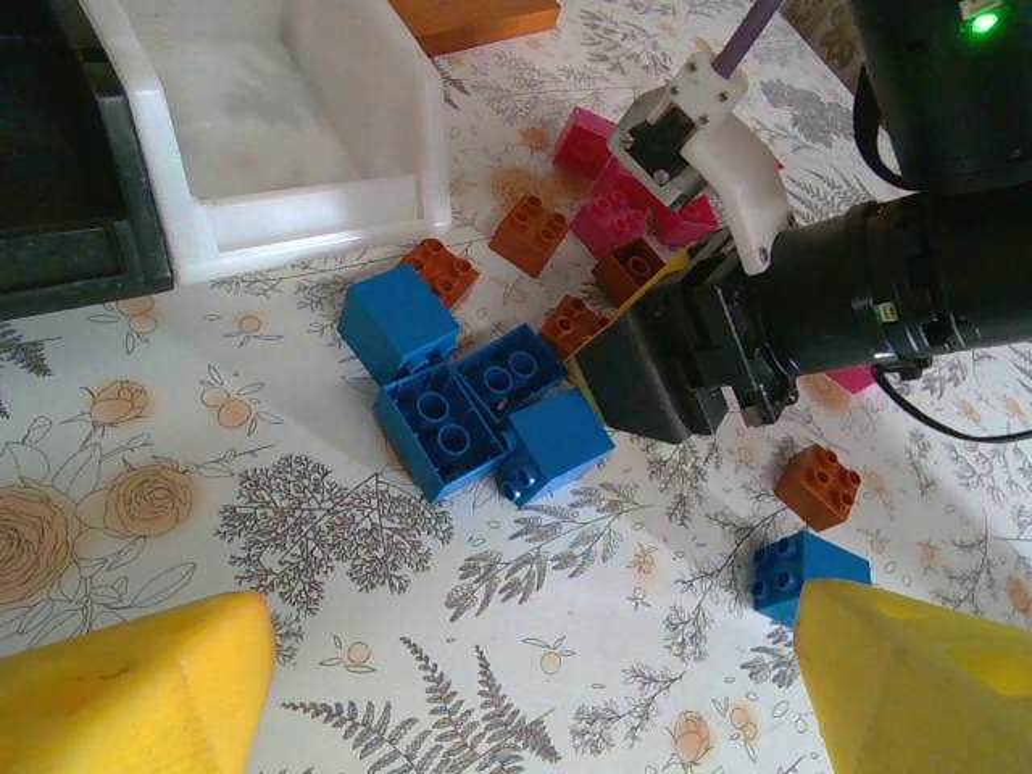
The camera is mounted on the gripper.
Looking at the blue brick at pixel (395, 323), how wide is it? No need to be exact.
4 centimeters
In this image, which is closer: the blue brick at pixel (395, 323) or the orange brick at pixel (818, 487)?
the blue brick
